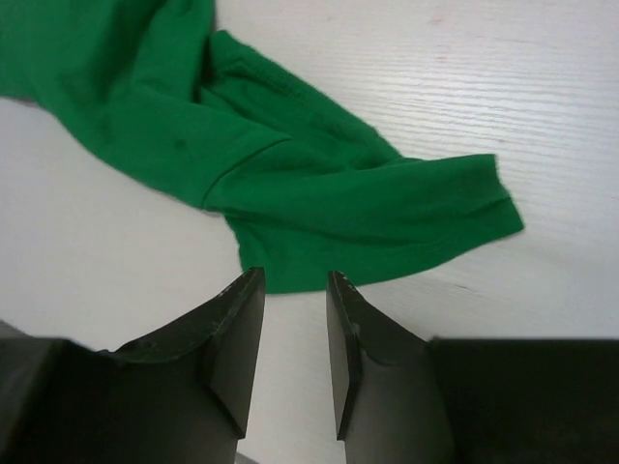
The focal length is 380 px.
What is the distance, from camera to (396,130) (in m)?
0.219

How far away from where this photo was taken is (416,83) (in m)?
0.214

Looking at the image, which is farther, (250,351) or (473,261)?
(473,261)

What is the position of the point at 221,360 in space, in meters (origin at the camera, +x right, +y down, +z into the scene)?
(-0.019, 0.027, 0.083)

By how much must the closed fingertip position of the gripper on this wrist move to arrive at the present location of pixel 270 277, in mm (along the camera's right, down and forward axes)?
(-19, 10, 97)

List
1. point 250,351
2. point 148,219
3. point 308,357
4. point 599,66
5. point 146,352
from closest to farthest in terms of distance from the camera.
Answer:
point 146,352 < point 250,351 < point 599,66 < point 308,357 < point 148,219

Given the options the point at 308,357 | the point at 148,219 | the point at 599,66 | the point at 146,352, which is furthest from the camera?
the point at 148,219

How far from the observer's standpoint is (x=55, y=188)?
332 mm

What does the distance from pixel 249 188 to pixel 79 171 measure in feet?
0.618

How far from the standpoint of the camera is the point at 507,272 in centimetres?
19.7

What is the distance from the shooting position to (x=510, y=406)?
3.1cm

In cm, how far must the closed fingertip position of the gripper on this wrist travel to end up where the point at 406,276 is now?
9.2

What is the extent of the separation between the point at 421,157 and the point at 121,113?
0.672 feet

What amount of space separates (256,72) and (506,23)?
0.146 m

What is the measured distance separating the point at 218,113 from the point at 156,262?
0.418 ft

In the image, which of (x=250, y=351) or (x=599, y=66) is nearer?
(x=250, y=351)

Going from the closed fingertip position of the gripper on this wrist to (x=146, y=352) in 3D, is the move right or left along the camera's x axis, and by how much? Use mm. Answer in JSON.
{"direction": "left", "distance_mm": 24}

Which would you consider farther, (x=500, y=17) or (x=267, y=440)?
(x=267, y=440)

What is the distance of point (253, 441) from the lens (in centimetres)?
25.9

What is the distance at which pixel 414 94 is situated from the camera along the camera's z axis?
0.704ft

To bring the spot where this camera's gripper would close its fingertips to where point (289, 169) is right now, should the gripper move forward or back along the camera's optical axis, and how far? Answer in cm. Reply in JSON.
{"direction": "forward", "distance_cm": 7.0}

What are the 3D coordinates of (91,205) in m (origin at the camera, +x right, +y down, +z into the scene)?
(-0.183, -0.027, 0.315)

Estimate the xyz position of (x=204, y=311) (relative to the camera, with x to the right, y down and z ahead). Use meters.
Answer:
(-0.028, 0.020, 0.100)

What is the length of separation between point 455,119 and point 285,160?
0.096 m

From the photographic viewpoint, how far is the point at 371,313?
100 millimetres

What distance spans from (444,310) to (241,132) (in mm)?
154

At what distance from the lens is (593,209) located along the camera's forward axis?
0.599ft
